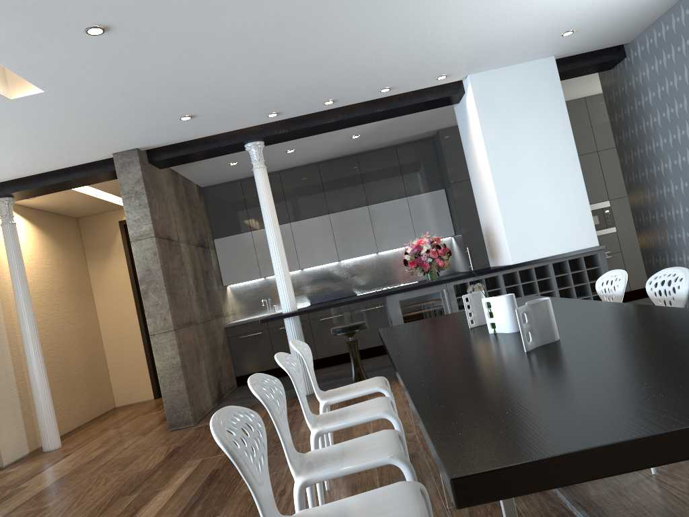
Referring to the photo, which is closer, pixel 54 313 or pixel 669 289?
pixel 669 289

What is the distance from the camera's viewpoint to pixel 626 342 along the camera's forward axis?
198 cm

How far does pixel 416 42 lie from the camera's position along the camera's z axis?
5.08m

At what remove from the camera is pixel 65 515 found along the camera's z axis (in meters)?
4.02

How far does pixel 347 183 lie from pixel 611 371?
7.52m

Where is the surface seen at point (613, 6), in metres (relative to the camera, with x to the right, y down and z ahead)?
(2.37, -2.22, 5.25)

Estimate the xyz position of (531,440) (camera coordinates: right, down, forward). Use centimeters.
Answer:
(38, 37, 122)

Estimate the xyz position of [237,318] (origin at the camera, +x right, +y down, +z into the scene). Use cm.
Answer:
(-168, 94, 932)

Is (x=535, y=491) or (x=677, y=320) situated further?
(x=677, y=320)

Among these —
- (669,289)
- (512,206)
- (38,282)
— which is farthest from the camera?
(38,282)

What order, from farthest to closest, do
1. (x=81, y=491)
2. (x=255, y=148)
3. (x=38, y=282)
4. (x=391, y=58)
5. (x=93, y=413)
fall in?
(x=93, y=413)
(x=38, y=282)
(x=255, y=148)
(x=391, y=58)
(x=81, y=491)

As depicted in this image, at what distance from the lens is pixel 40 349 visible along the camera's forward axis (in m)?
6.77

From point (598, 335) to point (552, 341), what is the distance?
168mm

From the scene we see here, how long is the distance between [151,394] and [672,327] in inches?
331

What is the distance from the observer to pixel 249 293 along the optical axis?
9.33 meters

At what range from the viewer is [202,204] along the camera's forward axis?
28.9 ft

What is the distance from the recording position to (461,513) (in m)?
2.68

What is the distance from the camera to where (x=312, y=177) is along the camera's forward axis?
9.01 meters

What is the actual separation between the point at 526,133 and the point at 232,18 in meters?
3.55

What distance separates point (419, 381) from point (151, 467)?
3.52 meters

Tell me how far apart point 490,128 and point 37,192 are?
513cm

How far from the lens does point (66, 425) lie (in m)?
7.66

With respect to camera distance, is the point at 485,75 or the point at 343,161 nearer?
the point at 485,75
